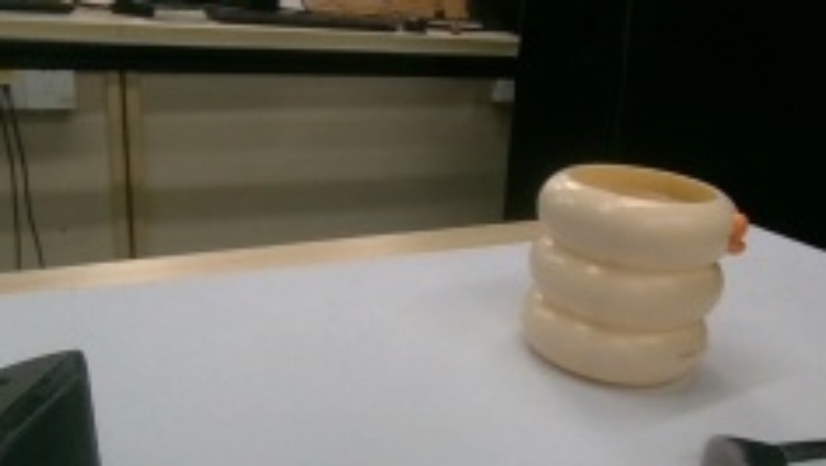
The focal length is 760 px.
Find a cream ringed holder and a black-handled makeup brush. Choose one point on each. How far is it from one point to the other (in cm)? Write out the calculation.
Cream ringed holder: pixel (624, 275), depth ≈ 37.5 cm
Black-handled makeup brush: pixel (768, 460), depth ≈ 32.3 cm
Gap in the image plane ≈ 9.4 cm
Depth gap = 37.5 - 32.3 = 5.2 cm
Total distance = sqrt(gap in the image plane^2 + depth gap^2) = sqrt(9.4^2 + 5.2^2) = 10.7 cm
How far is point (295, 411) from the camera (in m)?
0.35
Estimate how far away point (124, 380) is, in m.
0.36
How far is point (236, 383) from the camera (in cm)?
37.1
